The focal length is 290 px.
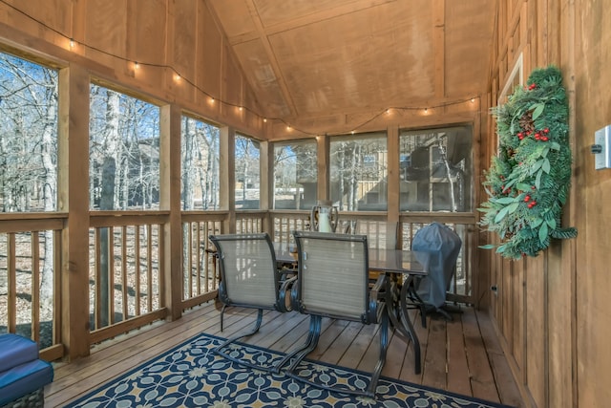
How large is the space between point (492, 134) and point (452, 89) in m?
1.02

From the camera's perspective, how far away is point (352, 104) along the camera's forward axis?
433 cm

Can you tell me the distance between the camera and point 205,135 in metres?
3.97

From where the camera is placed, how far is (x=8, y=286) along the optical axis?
7.18 ft

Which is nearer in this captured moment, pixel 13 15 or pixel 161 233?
pixel 13 15

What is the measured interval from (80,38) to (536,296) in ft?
12.5

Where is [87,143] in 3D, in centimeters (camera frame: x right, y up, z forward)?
(-185, 51, 248)

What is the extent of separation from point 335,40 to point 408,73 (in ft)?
3.38

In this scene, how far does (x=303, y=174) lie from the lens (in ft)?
15.7

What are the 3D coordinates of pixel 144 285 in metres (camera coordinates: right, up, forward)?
(-1.78, -0.90, 3.26)

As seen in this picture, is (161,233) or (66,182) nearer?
(66,182)

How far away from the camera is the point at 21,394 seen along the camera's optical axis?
1584mm

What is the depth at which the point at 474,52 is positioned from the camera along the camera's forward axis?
11.3 feet

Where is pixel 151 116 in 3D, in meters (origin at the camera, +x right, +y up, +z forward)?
(-1.68, 0.96, 3.21)

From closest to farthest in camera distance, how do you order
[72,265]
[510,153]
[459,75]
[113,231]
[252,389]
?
[510,153], [252,389], [72,265], [113,231], [459,75]

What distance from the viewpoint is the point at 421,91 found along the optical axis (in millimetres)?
3938

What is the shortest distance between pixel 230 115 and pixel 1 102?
2.35 metres

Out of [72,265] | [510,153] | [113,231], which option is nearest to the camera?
[510,153]

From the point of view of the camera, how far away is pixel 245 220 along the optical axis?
14.9ft

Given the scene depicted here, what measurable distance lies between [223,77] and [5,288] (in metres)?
3.17

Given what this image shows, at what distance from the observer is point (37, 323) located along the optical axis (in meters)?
2.28

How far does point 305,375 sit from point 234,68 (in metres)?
3.95
